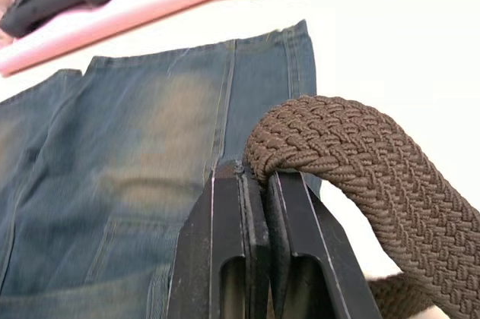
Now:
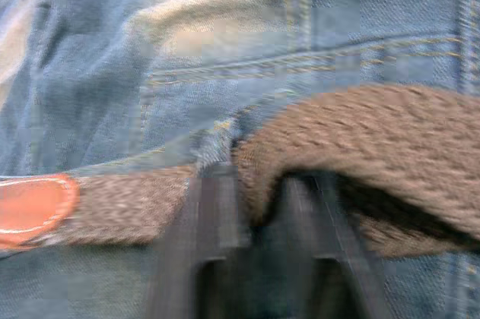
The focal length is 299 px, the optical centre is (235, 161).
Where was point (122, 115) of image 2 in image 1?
[88, 247]
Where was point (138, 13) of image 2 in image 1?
[107, 172]
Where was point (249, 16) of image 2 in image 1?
[181, 191]
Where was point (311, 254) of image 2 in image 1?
on the gripper
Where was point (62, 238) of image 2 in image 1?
out of view
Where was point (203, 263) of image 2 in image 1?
on the gripper
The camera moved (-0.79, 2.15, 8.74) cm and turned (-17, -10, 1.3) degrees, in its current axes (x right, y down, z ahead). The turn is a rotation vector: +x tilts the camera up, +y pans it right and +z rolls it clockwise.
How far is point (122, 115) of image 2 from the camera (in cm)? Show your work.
Same point in image 1: (88, 247)
Lens distortion: small
With the camera's turn undone = (88, 247) rotated by (17, 10, -1.3) degrees = (154, 156)
Shift in y = 156 - 115 = 41 px
Pixels from centre = 156 - 161 = -5 px
Depth = (focal length * move down - pixels from centre * move ahead) / shift = (299 * 2.15 - (-5) * 8.74) / 41 = (642.85 - (-43.7)) / 41 = 686.55 / 41 = 16.7 cm
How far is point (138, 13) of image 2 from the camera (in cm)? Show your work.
Same point in image 1: (107, 172)
Lens distortion: small
With the camera's turn undone = (107, 172) rotated by (17, 10, -1.3) degrees = (162, 86)
Shift in y = 86 - 13 = 73 px
Pixels from centre = 86 - 161 = -75 px
Depth = (focal length * move down - pixels from centre * move ahead) / shift = (299 * 2.15 - (-75) * 8.74) / 73 = (642.85 - (-655.5)) / 73 = 1298.35 / 73 = 17.8 cm
